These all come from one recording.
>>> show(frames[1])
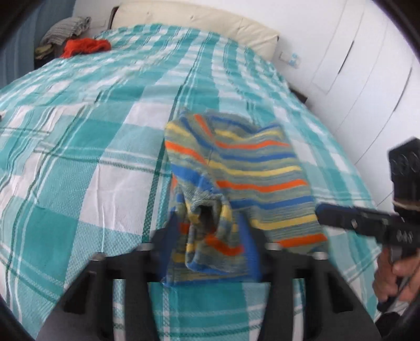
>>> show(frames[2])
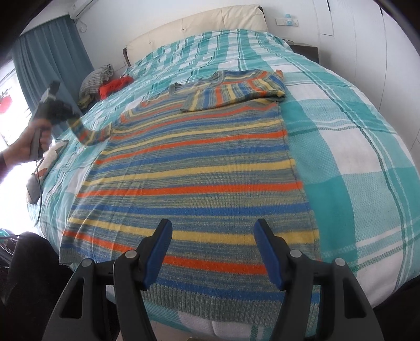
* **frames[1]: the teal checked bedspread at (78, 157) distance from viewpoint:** 17 centimetres
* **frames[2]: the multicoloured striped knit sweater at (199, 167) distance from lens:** 19 centimetres
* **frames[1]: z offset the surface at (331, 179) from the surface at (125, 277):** 27 centimetres
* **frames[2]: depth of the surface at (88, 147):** 39 centimetres
